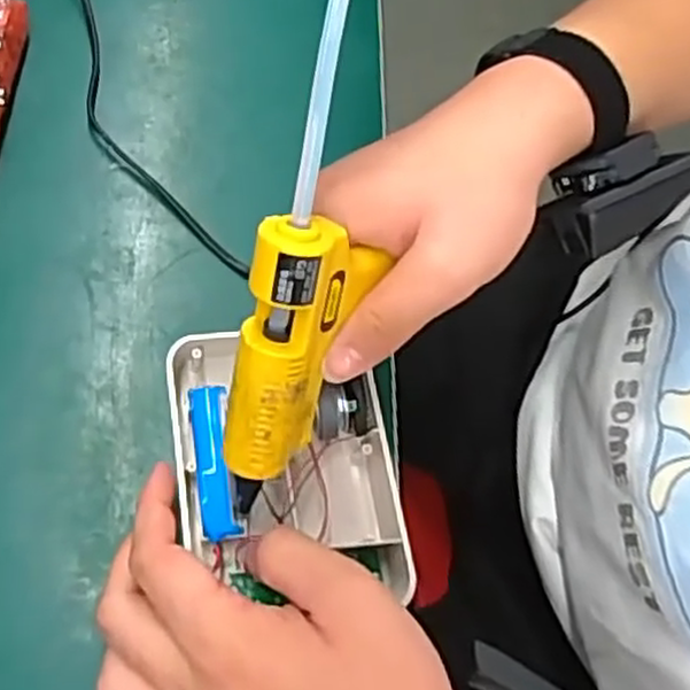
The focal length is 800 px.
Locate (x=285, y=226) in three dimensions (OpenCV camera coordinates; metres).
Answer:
(-0.024, -0.046, 0.312)

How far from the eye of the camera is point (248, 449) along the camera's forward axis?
0.35m

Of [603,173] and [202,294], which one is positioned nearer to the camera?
[603,173]

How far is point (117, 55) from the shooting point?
0.48 m

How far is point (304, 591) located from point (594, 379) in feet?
0.69

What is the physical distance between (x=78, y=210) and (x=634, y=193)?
0.29m

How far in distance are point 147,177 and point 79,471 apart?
0.17 metres

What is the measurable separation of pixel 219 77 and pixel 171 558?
29.8 centimetres

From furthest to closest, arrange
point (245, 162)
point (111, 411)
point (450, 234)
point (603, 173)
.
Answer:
point (245, 162)
point (111, 411)
point (603, 173)
point (450, 234)

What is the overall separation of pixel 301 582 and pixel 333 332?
9.9cm

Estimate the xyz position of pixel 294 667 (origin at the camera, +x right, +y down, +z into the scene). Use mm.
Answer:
(-23, 116, 334)

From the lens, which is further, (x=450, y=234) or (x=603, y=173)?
(x=603, y=173)

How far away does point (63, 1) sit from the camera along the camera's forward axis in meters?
0.48

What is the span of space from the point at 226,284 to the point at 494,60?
18.4 centimetres

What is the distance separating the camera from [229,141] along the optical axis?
0.49m

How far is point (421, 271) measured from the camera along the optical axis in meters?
0.34

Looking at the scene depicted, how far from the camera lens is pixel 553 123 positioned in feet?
1.18

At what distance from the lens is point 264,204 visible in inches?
18.99

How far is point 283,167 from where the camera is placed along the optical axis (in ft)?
1.62

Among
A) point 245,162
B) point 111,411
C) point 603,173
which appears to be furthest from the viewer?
point 245,162

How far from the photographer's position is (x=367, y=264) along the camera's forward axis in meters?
0.35

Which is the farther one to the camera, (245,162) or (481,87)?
(245,162)

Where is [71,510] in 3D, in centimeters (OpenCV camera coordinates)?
(-13.7, 8.1, 40.5)
